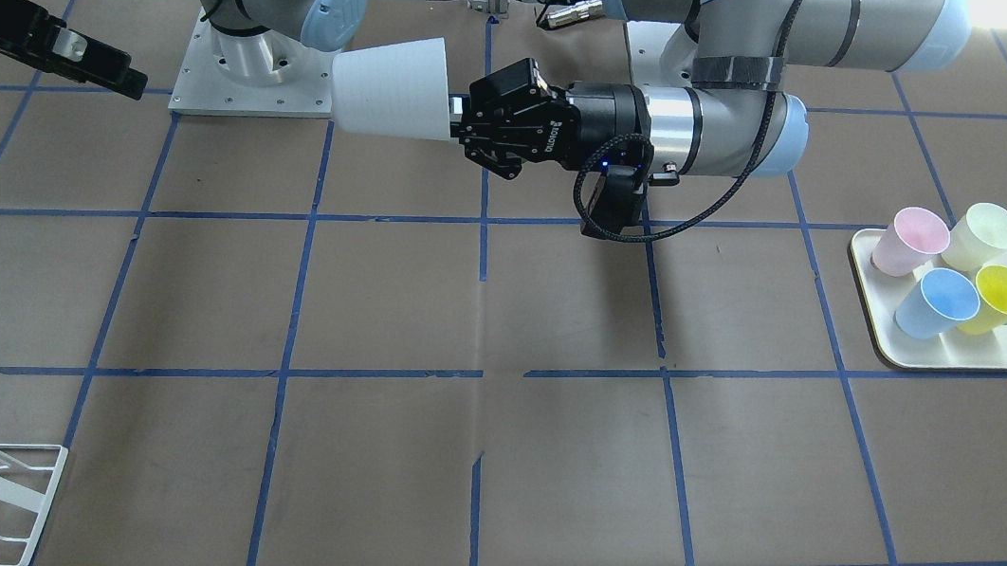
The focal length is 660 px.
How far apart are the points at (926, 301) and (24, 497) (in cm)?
109.4
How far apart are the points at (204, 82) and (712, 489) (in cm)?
97.2
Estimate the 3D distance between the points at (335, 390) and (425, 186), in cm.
33.4
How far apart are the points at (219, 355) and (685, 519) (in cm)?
61.2
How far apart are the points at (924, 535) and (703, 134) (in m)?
0.575
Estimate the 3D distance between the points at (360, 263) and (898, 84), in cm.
96.1
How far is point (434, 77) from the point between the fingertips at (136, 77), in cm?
21.9
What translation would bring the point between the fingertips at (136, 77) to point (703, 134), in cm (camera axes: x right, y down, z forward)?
43.2, 2.7, 6.8
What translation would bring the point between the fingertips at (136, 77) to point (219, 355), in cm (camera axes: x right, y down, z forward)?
-11.2, 24.7, 36.3
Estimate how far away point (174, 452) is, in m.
0.783
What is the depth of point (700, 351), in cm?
88.1
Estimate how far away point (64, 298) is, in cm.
87.3
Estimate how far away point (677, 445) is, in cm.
81.6
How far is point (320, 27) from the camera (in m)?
0.882
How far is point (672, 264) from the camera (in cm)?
94.4
